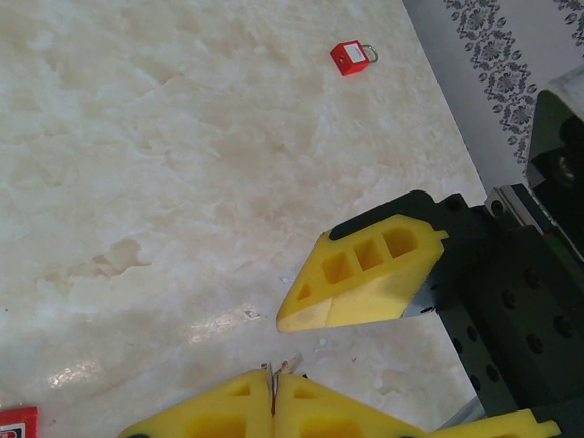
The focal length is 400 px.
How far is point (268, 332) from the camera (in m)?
0.38
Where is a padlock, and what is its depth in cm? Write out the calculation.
Pixel: (350, 56)
Edge pixels: (347, 42), (363, 69)
Span in pixels = sqrt((363 - 347)^2 + (69 - 42)^2) = 31 px
Actual span: about 4.2 cm
Depth = focal length * actual span / span in pixels = 400 * 4.2 / 31 = 54.2 cm
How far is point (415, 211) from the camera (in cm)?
14.2
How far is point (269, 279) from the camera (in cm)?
39.5
